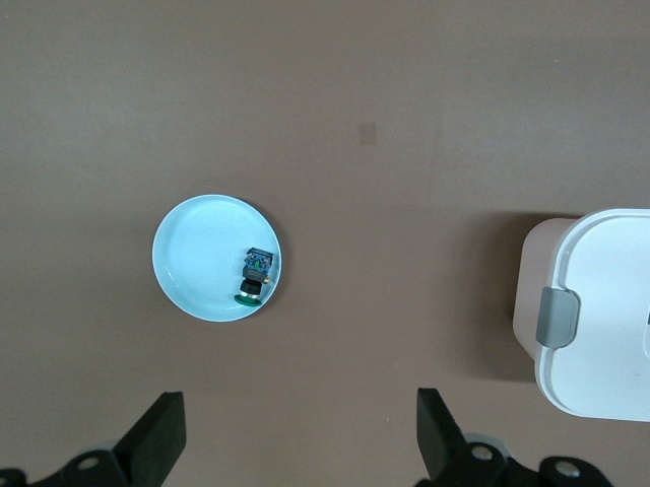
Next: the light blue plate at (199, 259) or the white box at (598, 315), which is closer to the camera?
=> The white box.
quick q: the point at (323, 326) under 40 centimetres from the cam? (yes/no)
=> No.
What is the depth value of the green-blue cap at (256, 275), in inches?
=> Approximately 21.5 inches.
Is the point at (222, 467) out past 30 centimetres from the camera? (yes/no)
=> Yes.
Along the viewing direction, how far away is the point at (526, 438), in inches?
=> Approximately 23.9 inches.
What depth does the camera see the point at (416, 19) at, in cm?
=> Approximately 51.0 centimetres.
